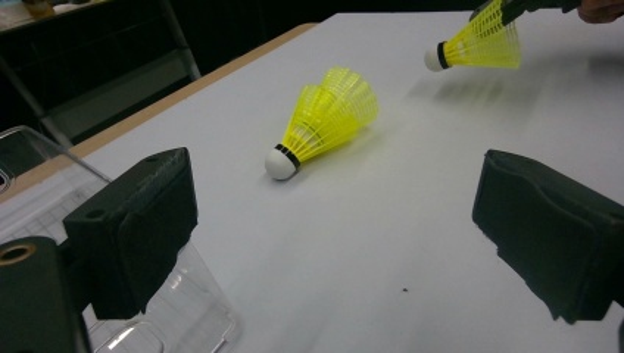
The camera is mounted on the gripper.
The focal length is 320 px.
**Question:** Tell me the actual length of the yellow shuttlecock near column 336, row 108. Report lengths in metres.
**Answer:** 0.104 metres

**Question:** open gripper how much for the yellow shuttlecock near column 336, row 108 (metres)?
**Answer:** 0.051 metres

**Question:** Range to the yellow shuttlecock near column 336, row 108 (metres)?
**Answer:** 0.267 metres

